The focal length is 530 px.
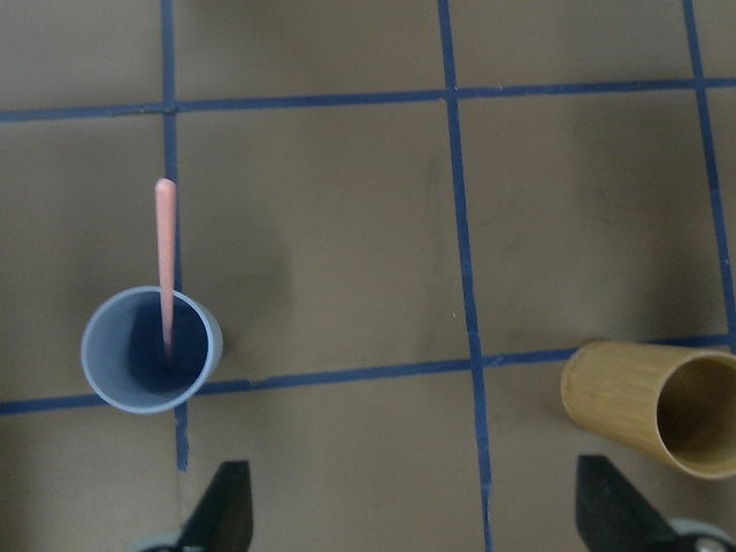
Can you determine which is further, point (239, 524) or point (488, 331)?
point (488, 331)

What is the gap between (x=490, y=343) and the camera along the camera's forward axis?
456 millimetres

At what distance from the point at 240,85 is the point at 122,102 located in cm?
10.0

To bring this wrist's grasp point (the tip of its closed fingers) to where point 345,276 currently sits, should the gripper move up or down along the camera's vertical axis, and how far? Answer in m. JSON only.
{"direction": "up", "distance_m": 0.057}

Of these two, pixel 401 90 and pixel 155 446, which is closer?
pixel 155 446

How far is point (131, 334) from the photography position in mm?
388

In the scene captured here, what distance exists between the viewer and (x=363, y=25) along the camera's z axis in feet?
1.54

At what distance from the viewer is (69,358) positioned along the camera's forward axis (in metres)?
0.43

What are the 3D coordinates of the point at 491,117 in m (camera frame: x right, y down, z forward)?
(0.104, -0.138, 0.473)

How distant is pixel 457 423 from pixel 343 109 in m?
0.29

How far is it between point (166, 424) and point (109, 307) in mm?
138

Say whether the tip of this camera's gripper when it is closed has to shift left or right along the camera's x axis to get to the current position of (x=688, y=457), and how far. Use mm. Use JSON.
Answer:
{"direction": "right", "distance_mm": 202}

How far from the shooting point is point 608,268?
0.47 m

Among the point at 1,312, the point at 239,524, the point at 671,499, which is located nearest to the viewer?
the point at 239,524

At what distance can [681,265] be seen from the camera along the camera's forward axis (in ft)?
1.56

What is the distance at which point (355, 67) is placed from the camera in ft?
1.53

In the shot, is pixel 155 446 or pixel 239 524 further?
pixel 155 446

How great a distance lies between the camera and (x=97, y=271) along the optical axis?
0.43m

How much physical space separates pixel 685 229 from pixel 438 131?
0.791 ft

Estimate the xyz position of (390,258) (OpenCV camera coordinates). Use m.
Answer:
(0.013, -0.012, 0.455)

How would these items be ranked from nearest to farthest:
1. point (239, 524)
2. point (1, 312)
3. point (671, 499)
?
point (239, 524)
point (1, 312)
point (671, 499)

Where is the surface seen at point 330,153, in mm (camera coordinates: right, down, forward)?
(-38, -103, 458)

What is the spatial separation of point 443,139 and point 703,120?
0.25 metres

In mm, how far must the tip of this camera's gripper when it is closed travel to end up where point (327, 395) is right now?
289

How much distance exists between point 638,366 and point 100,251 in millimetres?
421

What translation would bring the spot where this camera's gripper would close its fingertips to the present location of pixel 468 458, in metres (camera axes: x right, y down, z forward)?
(0.068, 0.096, 0.287)

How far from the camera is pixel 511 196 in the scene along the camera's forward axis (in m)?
0.47
